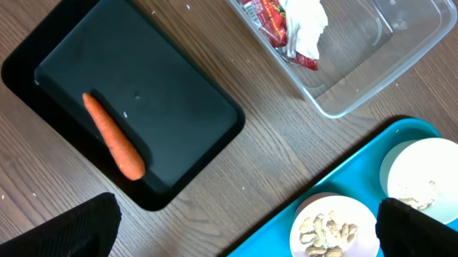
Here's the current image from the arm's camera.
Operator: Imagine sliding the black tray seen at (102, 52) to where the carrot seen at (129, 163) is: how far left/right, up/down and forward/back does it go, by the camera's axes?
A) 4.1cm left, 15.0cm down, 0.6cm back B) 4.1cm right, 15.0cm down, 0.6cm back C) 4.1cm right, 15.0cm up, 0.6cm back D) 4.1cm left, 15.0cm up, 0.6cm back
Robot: B
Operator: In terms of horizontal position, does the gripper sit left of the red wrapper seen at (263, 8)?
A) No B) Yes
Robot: B
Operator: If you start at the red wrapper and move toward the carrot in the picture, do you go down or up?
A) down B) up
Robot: A
